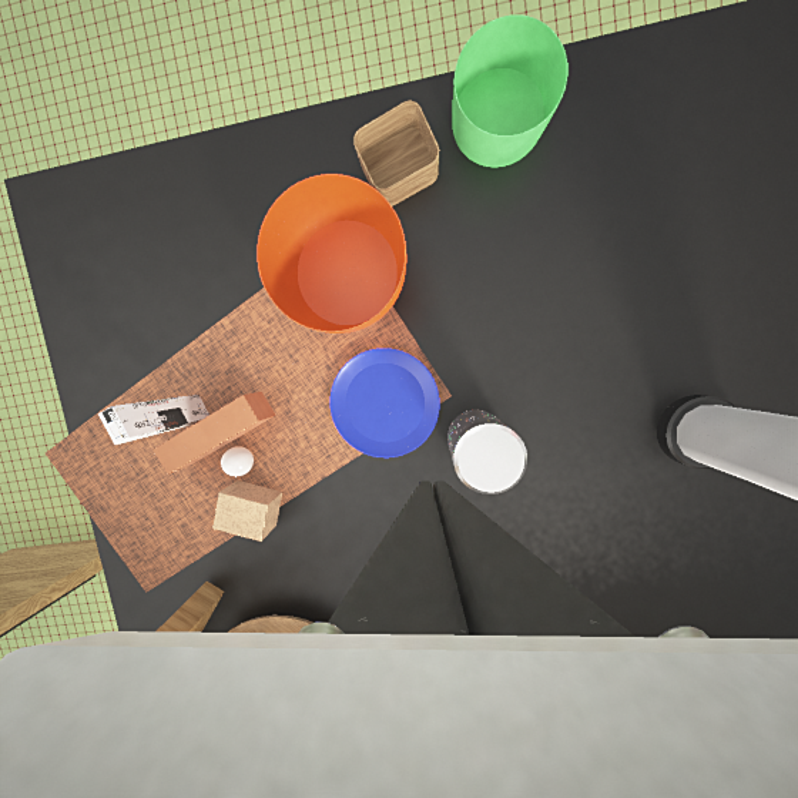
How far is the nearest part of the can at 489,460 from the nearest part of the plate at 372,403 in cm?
1.9
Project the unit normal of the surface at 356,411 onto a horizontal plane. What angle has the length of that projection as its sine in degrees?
0
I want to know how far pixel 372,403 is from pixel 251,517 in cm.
21.6
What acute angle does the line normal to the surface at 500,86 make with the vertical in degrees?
0
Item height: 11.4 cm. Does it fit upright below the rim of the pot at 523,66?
No
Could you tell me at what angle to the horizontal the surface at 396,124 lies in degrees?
89
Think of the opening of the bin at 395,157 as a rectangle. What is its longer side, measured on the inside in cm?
8.0
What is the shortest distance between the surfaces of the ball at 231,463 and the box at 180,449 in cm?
1.0
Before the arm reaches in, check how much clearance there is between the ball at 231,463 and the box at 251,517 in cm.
1.6
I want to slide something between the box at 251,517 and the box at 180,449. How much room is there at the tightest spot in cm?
5.3
